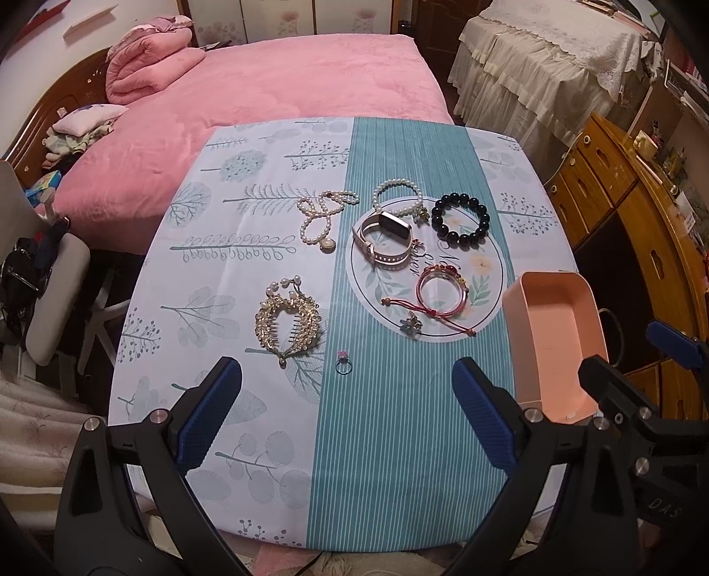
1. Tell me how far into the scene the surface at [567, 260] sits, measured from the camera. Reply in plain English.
From the viewpoint of this photo, the surface at [567, 260] is 0.322 meters away.
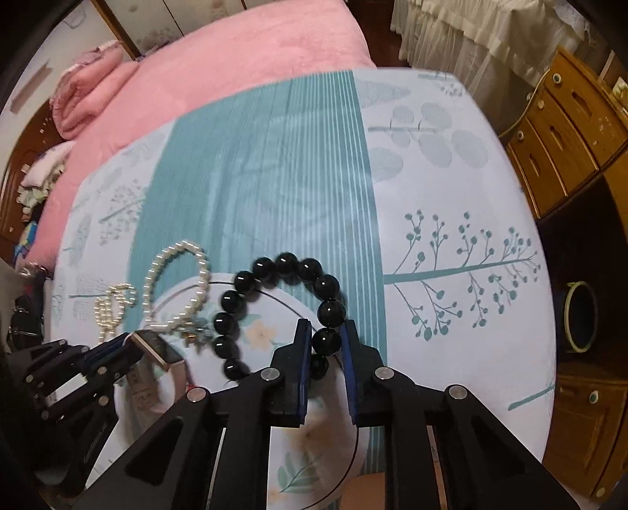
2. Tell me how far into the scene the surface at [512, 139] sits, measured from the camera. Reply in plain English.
From the viewpoint of this photo, the surface at [512, 139] is 0.599 meters away.
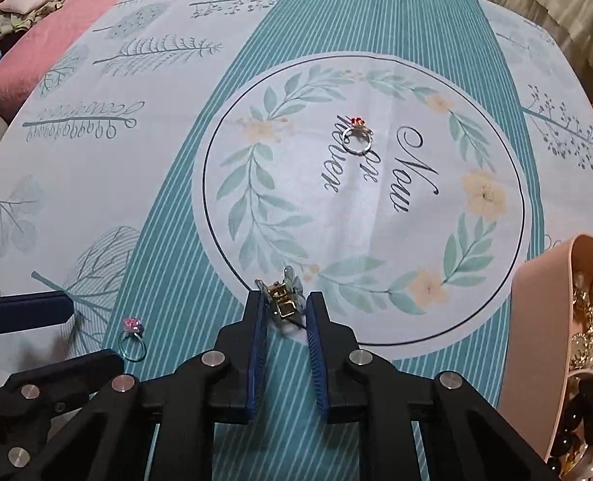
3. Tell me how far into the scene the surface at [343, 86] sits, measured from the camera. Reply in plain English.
From the viewpoint of this photo, the surface at [343, 86] is 0.177 meters away.
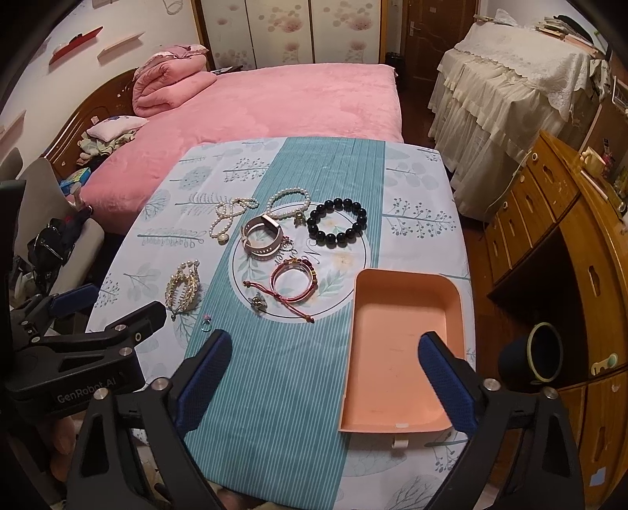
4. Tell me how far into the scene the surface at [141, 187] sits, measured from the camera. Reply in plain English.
From the viewpoint of this photo, the surface at [141, 187] is 0.717 meters away.
